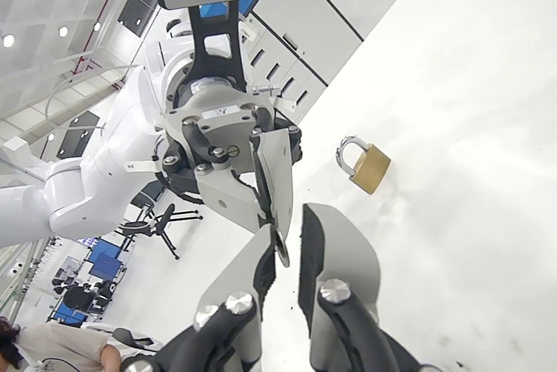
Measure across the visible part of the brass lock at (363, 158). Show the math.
Actual size: about 4.2 cm
Edges: (349, 179), (373, 145)
Apparent size = sqrt((373 - 349)^2 + (179 - 145)^2) = 42 px
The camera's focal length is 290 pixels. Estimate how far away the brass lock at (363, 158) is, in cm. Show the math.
Depth = focal length * actual size / apparent size = 290 * 4.2 / 42 = 29.0 cm
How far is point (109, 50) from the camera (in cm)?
516.7
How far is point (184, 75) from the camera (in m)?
0.217
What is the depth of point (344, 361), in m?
0.074
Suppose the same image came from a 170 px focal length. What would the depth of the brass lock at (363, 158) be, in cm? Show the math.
Depth = focal length * actual size / apparent size = 170 * 4.2 / 42 = 17.0 cm
